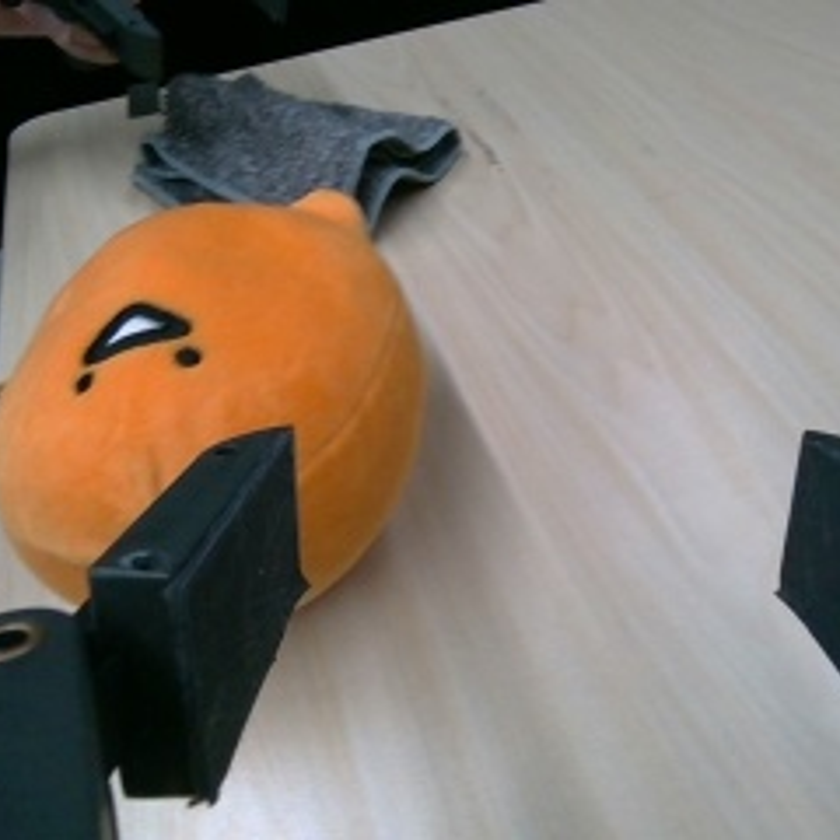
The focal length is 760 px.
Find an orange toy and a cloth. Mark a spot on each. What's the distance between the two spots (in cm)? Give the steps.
Orange toy: pixel (225, 330), depth: about 18.7 cm
Cloth: pixel (253, 145), depth: about 39.3 cm
Gap across the image: about 13.1 cm
Depth gap = 39.3 - 18.7 = 20.6 cm
Total distance = sqrt(gap across the image^2 + depth gap^2) = sqrt(13.1^2 + 20.6^2) = 24.4 cm
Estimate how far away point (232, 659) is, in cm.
7.7
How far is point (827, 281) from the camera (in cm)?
33.7
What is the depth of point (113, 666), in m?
0.07
